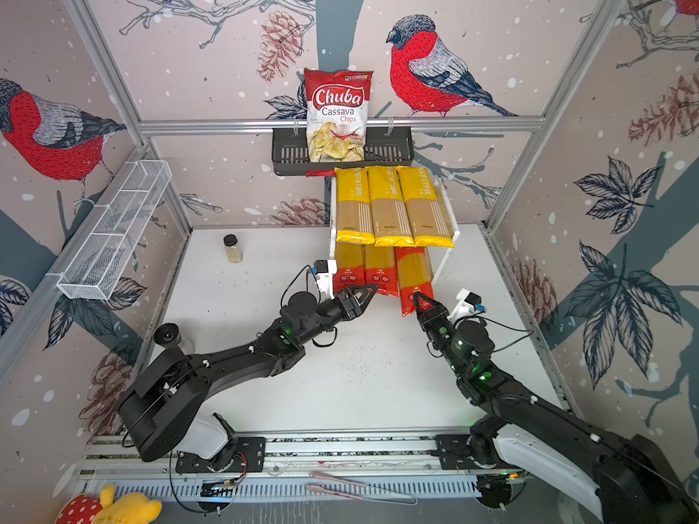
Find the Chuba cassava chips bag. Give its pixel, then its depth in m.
(331, 139), 0.890 m
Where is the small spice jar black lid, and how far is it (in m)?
(234, 253), 1.089 m
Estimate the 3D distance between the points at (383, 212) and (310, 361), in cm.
45.5
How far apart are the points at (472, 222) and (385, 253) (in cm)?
57.8
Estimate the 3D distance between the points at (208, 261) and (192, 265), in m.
0.058
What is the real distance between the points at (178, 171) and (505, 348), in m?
1.069
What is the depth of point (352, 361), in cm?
89.5
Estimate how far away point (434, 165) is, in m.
1.089
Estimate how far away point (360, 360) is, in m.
0.897
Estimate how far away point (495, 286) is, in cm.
106.3
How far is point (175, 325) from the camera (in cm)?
83.3
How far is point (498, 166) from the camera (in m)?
1.084
